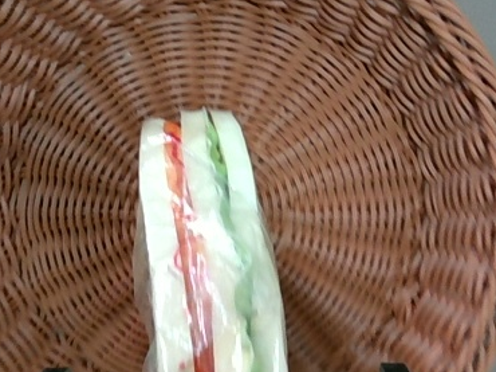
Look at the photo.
Aligning the TCP with the basket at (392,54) requires a shift to the right.
The arm's lateral step to align the jaws with the sandwich is 0.7 cm left.
To be level with the basket, the gripper must still advance 10.9 cm.
